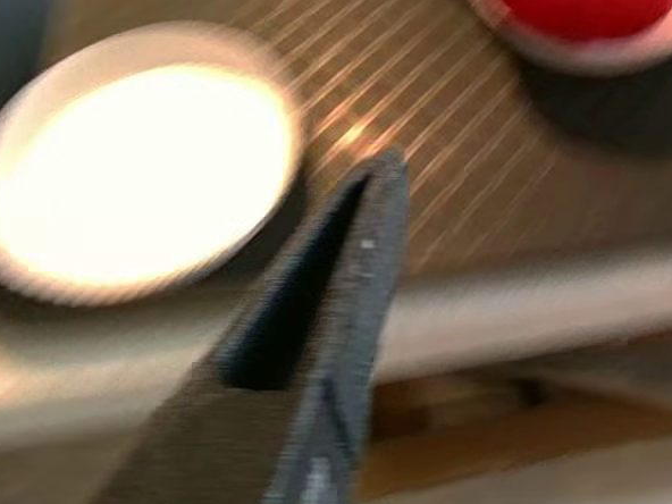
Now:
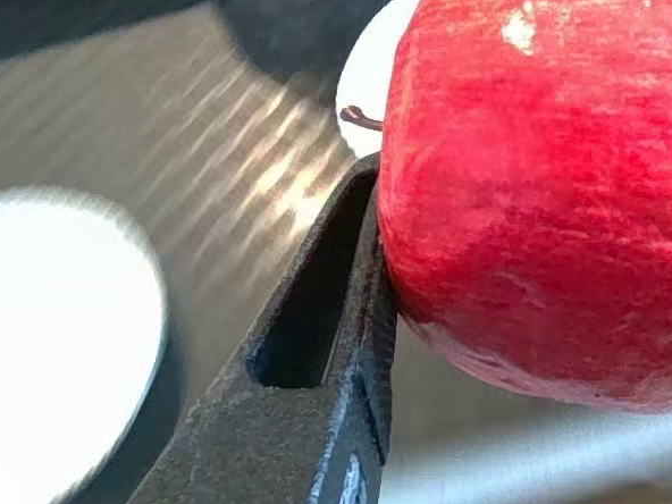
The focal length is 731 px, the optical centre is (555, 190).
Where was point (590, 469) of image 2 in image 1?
[659, 303]
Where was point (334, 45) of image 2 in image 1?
out of view
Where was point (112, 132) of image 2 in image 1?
out of view
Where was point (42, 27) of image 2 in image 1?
out of view
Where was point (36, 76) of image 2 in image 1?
out of view
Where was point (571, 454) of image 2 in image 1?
[643, 289]
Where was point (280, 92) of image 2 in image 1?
out of view
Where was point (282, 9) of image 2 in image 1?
out of view
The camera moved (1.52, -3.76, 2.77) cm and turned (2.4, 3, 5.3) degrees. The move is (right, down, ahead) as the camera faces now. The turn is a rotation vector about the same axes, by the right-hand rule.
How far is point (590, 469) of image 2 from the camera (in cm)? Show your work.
In image 1: (659, 303)
Lens distortion: small
Corrected for the turn = (659, 303) rotated by (-2.4, -3, -5.3) degrees = (632, 325)
Shift in y = 325 − 469 = -144 px
Pixels from centre = 325 − 190 = 135 px
Depth = (focal length × move down − pixels from centre × move ahead) ÷ shift = (731 × (-3.76) − 135 × 2.77) ÷ (-144) = (-2748.56 − 373.95) ÷ (-144) = -3122.51 ÷ (-144) = 21.7 cm
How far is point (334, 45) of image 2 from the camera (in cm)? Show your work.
In image 1: out of view, so can't triangulate
Depth ≈ 28.9 cm
